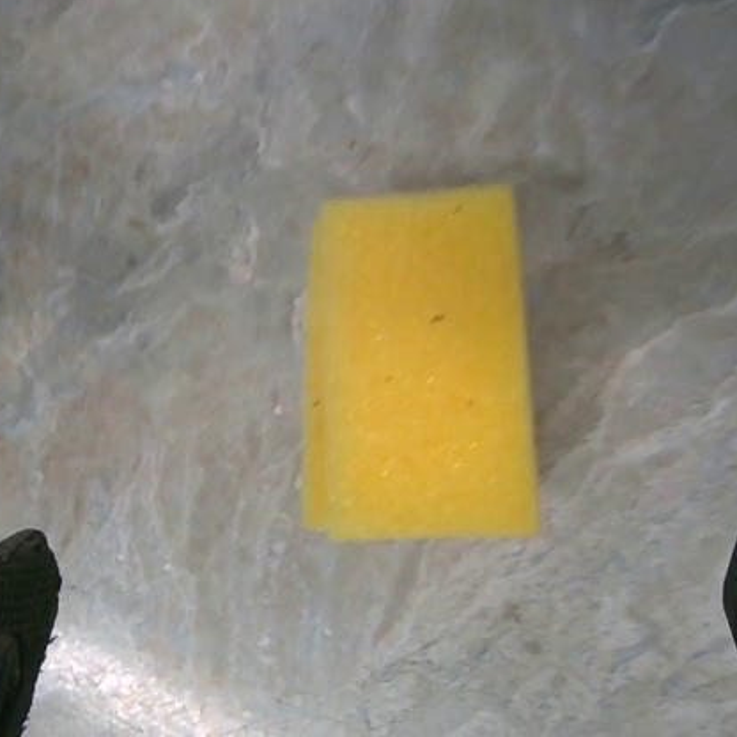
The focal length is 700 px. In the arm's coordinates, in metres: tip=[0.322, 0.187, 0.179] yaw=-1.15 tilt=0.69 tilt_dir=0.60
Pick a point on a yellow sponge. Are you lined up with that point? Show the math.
Yellow sponge: pixel (418, 449)
Where the gripper would land if lowered straight down: (451, 512)
Error right in the image: about -0.010 m
Error up in the image: about 0.020 m
Image right, in the arm's axes = (cos(yaw), sin(yaw)) = (cos(-1.15), sin(-1.15)) = (0.408, -0.913)
Image up, in the arm's axes = (-sin(yaw), cos(yaw)) = (0.913, 0.408)
Move = error right * image right + error up * image up = -0.010 * (0.408, -0.913) + 0.020 * (0.913, 0.408) = (0.014, 0.017) m
Target = tip + move = (0.322, 0.187) + (0.014, 0.017) = (0.336, 0.204) m
Length of the move = sqrt(0.014^2 + 0.017^2) = 0.022 m
Lined up (within 0.02 m)? 0.022 >= 0.02, so no
